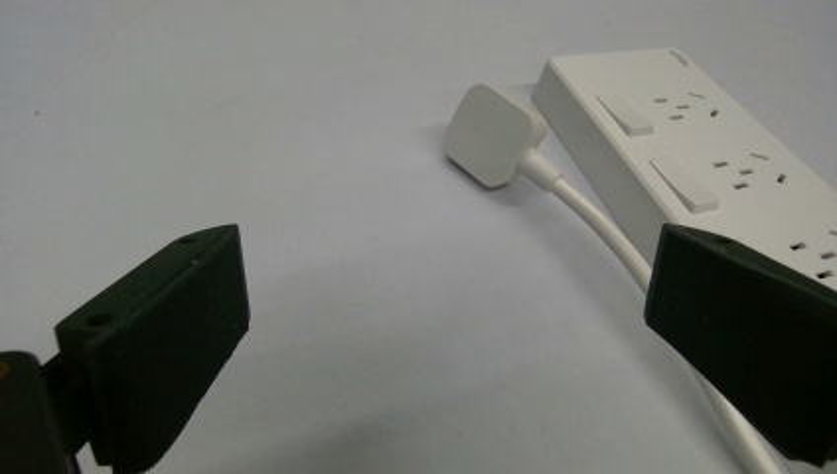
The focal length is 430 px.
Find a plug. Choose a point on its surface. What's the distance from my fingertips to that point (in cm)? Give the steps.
Where the fingertips would meet: at (455, 265), depth ≈ 11.4 cm
Plug: at (496, 133), depth ≈ 17.9 cm
Forward = object depth − fingertip depth = 17.9 − 11.4 = 6.5 cm
Right of the fingertips ≈ 2.3 cm
Down from the fingertips ≈ -5.1 cm
Straight-line distance = √(forward² + right² + down²) = √(6.5² + 2.3² + (-5.1)²) = 8.6 cm
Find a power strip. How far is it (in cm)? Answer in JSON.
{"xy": [684, 162], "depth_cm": 18.2}
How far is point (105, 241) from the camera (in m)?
0.158
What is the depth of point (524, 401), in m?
0.142
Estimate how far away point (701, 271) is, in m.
0.081
